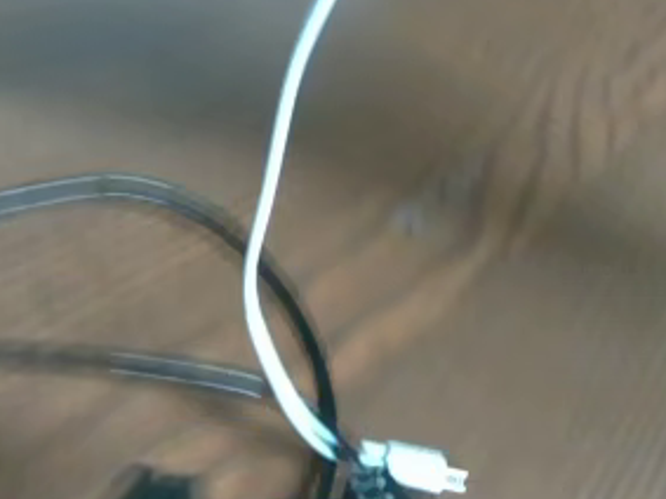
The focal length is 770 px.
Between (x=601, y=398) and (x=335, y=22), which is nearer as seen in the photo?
(x=601, y=398)

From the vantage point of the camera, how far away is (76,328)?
24.7 cm

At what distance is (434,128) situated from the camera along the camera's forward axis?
418 millimetres

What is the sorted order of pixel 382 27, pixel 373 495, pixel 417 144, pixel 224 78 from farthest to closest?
pixel 382 27, pixel 417 144, pixel 224 78, pixel 373 495

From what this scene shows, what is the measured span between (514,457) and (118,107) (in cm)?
21.5

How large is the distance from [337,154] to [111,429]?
0.608 feet

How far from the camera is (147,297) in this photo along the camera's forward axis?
10.51 inches

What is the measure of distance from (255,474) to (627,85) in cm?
43.4

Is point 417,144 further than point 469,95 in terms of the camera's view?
No

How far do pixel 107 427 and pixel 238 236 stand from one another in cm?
10.1

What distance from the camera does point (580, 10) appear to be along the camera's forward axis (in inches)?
24.59

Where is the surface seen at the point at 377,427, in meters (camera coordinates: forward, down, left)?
(0.271, 0.062, -0.015)

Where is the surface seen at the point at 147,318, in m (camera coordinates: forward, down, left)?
(0.261, 0.024, 0.065)

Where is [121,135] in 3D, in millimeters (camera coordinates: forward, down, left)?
(316, -48, 90)

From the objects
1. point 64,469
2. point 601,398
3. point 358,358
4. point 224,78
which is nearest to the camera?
point 64,469

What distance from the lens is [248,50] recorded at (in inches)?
15.66

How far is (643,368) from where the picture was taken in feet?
1.15

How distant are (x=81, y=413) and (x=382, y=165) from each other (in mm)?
200

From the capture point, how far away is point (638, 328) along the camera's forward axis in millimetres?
370

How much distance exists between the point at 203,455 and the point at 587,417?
0.532 feet

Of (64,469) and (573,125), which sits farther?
(573,125)

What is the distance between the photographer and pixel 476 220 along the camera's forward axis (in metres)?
0.38

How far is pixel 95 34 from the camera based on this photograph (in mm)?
357
